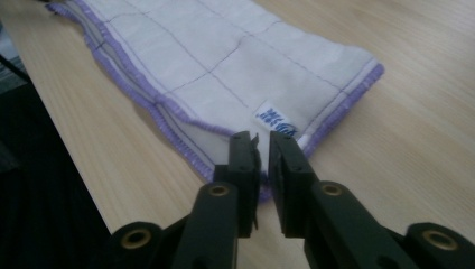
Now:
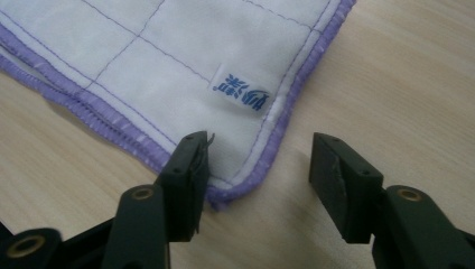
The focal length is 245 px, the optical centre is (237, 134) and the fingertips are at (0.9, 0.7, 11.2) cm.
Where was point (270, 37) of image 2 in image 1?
[307, 90]
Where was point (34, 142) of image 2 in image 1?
[118, 133]
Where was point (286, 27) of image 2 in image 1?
[320, 85]
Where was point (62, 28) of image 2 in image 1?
[157, 56]
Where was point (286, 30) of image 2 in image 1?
[320, 88]
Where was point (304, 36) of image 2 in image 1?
[333, 94]
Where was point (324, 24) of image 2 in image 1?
[351, 88]
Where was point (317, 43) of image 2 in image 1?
[344, 101]
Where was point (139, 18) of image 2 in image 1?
[213, 60]
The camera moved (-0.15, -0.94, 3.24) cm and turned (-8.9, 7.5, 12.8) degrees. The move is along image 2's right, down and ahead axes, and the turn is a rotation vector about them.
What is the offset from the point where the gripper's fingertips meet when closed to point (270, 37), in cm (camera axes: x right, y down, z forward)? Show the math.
Same point in image 1: (307, 90)
Lens distortion: small, but the point shifts too little to triangulate reliably
Estimated depth: about 12.8 cm
Right of the camera = (x - centre x) * depth / focal length = (270 - 237) * 12.8 / 245 = 1.7 cm
Down from the camera = (y - centre y) * depth / focal length = (37 - 134) * 12.8 / 245 = -5.1 cm
Offset = (right, down, depth) - fingertips = (1.7, -5.1, 12.8) - (0.9, 0.7, 11.2) = (0.8, -5.8, 1.6) cm
If I closed now, would that point be between the fingertips? no
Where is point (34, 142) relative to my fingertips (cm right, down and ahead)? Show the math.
Same point in image 1: (118, 133)
Lens distortion: small
With the camera's turn undone = (118, 133) rotated by (8.9, -7.5, -12.8) degrees = (74, 126)
Parallax in x = 74 - 34 = 40 px
Pixels from centre = 74 - 237 = -163 px
Depth = (focal length * move right - pixels from centre * move ahead) / parallax = (245 * (-0.15) - (-163) * 3.24) / 40 = (-36.75 - (-528.12)) / 40 = 491.37 / 40 = 12.3 cm
Right of the camera = (x - centre x) * depth / focal length = (34 - 237) * 12.3 / 245 = -10.2 cm
Down from the camera = (y - centre y) * depth / focal length = (142 - 134) * 12.3 / 245 = 0.4 cm
Offset = (right, down, depth) - fingertips = (-10.2, 0.4, 12.3) - (0.9, 0.7, 11.2) = (-11.1, -0.3, 1.1) cm
If I closed now, would that point be between the fingertips? no
